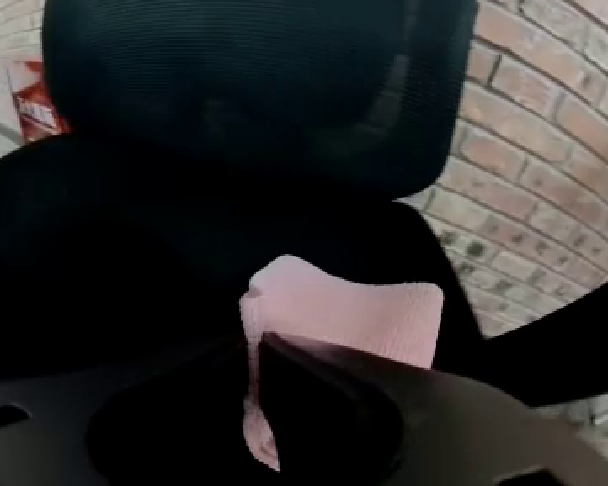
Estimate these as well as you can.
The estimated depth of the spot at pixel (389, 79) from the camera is 8 inches.
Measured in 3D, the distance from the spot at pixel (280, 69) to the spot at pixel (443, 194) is 16 inches.
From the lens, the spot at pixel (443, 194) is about 18 inches away.
